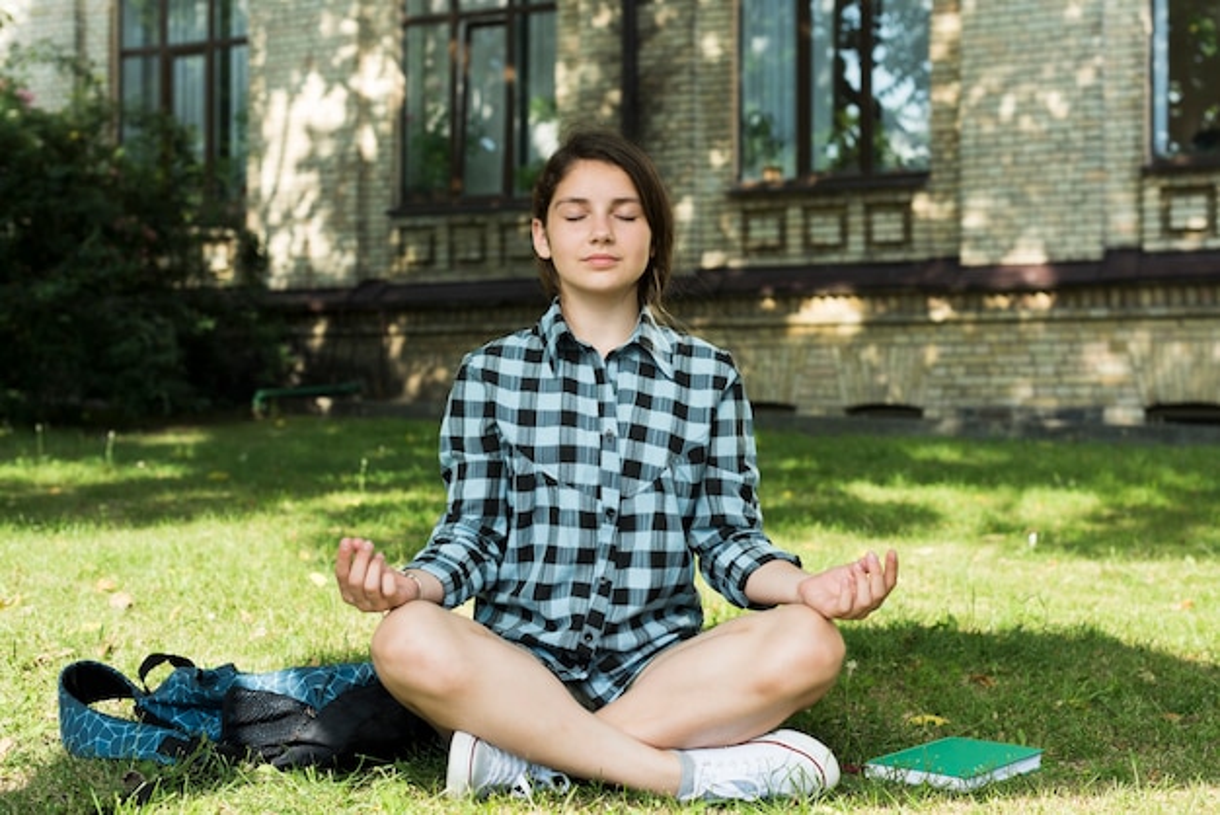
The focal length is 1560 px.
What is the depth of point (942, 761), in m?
3.38
